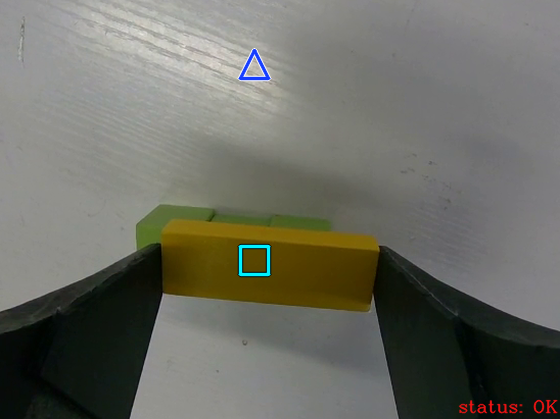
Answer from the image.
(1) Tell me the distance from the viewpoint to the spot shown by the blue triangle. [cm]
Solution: About 15.5 centimeters.
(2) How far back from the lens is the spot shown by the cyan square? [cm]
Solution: About 14.1 centimeters.
